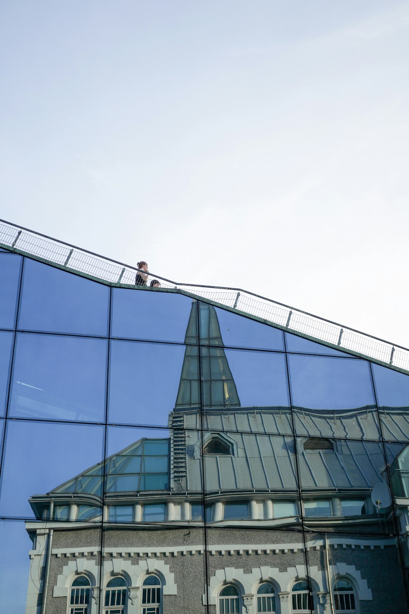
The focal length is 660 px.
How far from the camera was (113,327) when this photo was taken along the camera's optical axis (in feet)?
61.0

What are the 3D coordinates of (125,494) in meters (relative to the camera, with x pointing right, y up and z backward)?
(-1.98, -4.71, -16.52)

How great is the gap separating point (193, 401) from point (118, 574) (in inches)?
188

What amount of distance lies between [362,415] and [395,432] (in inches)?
41.8

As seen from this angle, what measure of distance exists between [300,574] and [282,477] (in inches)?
96.5

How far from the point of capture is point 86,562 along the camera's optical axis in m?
15.7

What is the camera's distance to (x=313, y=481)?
17.9m

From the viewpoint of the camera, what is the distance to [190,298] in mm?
19750

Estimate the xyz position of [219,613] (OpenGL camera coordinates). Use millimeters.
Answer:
(351, -7409, -15898)

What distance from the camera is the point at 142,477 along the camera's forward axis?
662 inches

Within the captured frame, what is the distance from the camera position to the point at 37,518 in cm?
1572

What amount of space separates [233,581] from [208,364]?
5733mm

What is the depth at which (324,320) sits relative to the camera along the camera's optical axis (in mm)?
20266

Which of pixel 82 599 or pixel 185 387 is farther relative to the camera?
pixel 185 387

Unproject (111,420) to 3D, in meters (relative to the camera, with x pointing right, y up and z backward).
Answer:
(-2.45, -2.97, -17.25)

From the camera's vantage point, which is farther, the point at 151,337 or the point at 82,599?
the point at 151,337

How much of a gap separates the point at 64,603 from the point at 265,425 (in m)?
6.84

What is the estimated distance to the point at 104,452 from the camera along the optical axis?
16781mm

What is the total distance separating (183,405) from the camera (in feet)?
59.0

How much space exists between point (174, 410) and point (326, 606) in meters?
6.24
